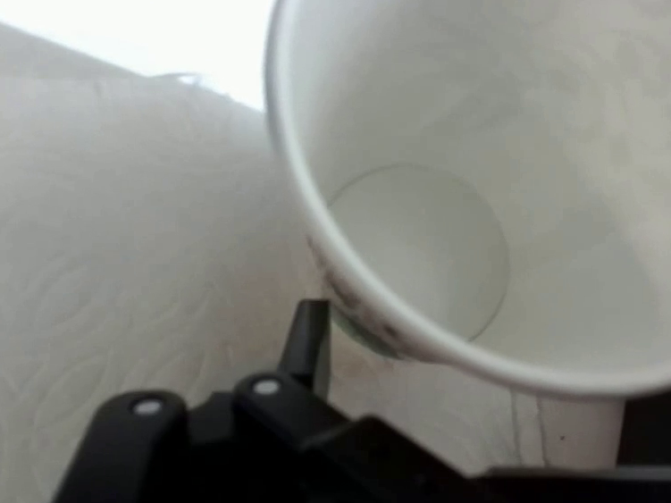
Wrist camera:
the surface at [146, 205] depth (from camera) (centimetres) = 20
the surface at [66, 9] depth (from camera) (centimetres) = 21
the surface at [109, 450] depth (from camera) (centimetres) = 10
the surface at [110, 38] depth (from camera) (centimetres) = 21
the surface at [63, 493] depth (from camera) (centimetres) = 9
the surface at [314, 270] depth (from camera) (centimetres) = 20
